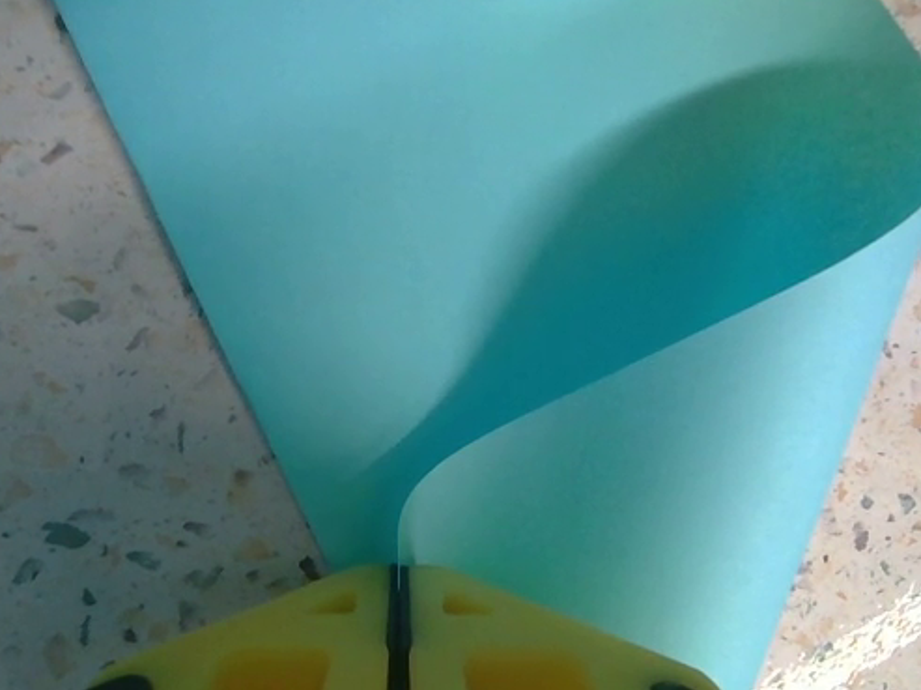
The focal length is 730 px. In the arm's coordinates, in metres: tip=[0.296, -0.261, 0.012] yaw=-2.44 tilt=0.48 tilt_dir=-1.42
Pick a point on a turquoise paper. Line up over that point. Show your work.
Turquoise paper: at (542, 204)
Going straight down, the gripper lands at: (396, 594)
Gap right in the picture ≈ 0.019 m
Gap up in the picture ≈ 0.051 m
Picture right, in the arm's axes = (cos(yaw), sin(yaw)) = (cos(-2.44), sin(-2.44)) = (-0.764, -0.645)
Picture up, in the arm's axes = (-sin(yaw), cos(yaw)) = (0.645, -0.764)
Move = gap right × picture right + gap up × picture up = 0.019 × (-0.764, -0.645) + 0.051 × (0.645, -0.764) = (0.018, -0.051) m
New position = tip + move = (0.296, -0.261) + (0.018, -0.051) = (0.314, -0.312) m
Length of the move = √(0.018² + (-0.051)²) = 0.054 m
Already lined up (within 0.02 m)? 0.054 ≥ 0.02, so no
